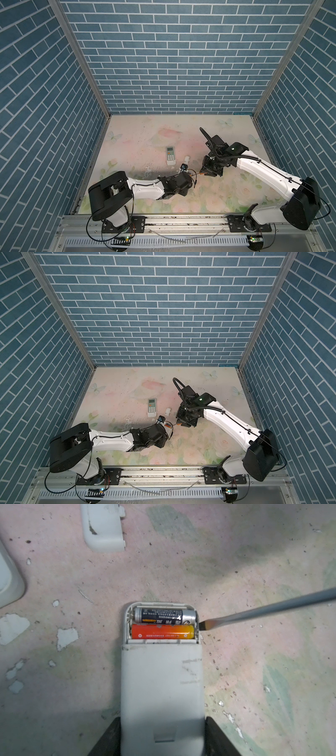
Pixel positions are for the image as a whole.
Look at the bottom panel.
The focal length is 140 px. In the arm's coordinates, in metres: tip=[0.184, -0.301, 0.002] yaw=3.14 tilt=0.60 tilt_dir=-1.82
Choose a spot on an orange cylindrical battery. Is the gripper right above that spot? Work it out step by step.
Orange cylindrical battery: pixel (162, 632)
Spot straight below the gripper: (161, 723)
Gap right in the image ≈ 0.000 m
Gap up in the image ≈ 0.056 m
Image right, in the arm's axes = (cos(yaw), sin(yaw)) = (cos(3.14), sin(3.14)) = (-1.000, 0.002)
Image up, in the arm's axes = (-sin(yaw), cos(yaw)) = (-0.002, -1.000)
Move = gap right · image right + gap up · image up = 0.000 · (-1.000, 0.002) + 0.056 · (-0.002, -1.000) = (0.000, -0.056) m
New position = tip + move = (0.184, -0.301) + (0.000, -0.056) = (0.184, -0.357) m
Distance to move = √(0.000² + (-0.056)²) = 0.056 m
Lined up (within 0.02 m)? 0.056 ≥ 0.02, so no
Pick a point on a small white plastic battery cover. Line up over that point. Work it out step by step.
Small white plastic battery cover: pixel (103, 528)
Spot straight below the gripper: (161, 723)
Gap right in the image ≈ -0.040 m
Gap up in the image ≈ 0.125 m
Image right, in the arm's axes = (cos(yaw), sin(yaw)) = (cos(3.14), sin(3.14)) = (-1.000, 0.002)
Image up, in the arm's axes = (-sin(yaw), cos(yaw)) = (-0.002, -1.000)
Move = gap right · image right + gap up · image up = -0.040 · (-1.000, 0.002) + 0.125 · (-0.002, -1.000) = (0.040, -0.125) m
New position = tip + move = (0.184, -0.301) + (0.040, -0.125) = (0.224, -0.426) m
Distance to move = √(0.040² + (-0.125)²) = 0.131 m
Lined up already (within 0.02 m)? 0.131 ≥ 0.02, so no
